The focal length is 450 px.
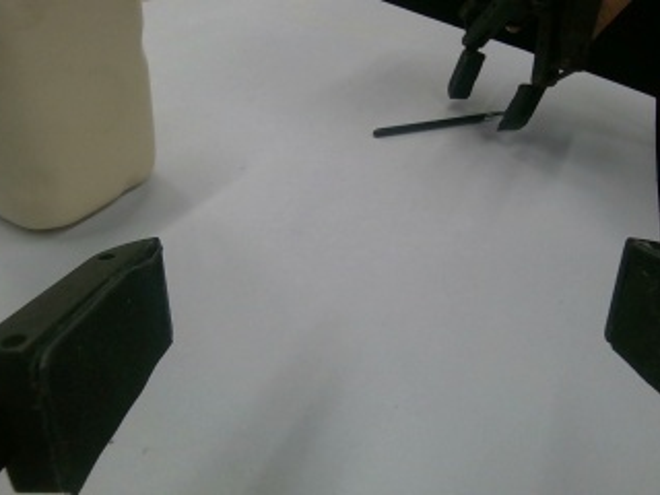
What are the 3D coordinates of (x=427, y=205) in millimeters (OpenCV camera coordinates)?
(64, -27, 289)

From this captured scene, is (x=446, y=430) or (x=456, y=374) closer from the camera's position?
(x=446, y=430)

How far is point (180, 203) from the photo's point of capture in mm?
250

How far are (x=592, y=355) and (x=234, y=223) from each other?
19.8cm

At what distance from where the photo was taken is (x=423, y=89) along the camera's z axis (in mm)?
413

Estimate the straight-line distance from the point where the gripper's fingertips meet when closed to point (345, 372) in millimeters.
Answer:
96

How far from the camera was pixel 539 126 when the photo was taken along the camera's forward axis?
1.306ft

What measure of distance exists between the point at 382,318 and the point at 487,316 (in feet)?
0.188

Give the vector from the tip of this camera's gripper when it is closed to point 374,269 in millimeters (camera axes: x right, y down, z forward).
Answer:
(11, 10, 128)

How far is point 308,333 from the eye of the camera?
203 mm

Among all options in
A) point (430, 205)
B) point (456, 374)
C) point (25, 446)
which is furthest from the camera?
point (430, 205)

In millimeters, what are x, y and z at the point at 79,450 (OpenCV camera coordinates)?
(-36, 30, 66)

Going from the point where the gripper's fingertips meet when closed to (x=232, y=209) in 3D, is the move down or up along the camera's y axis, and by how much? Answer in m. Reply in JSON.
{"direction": "up", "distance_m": 0.024}

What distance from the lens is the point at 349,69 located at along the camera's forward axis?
0.417 meters

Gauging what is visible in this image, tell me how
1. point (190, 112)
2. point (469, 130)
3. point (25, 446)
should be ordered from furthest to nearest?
point (469, 130) > point (190, 112) > point (25, 446)

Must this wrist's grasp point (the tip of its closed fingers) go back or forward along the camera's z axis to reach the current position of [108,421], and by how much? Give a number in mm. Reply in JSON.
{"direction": "back", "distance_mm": 39}

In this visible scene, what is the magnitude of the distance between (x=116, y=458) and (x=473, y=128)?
342mm

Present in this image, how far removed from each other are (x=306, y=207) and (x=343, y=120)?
11.4cm

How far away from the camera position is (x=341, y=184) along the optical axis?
0.288 meters

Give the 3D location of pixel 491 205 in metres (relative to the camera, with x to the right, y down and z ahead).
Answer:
(0.110, -0.029, 0.302)

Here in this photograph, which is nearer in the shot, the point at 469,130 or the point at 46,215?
the point at 46,215

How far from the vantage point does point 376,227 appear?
0.864 feet

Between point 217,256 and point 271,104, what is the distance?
166mm

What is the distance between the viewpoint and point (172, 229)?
0.768 feet

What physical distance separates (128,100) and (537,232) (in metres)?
0.249

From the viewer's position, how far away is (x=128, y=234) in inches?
8.92

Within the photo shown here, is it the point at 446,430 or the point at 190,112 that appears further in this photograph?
the point at 190,112
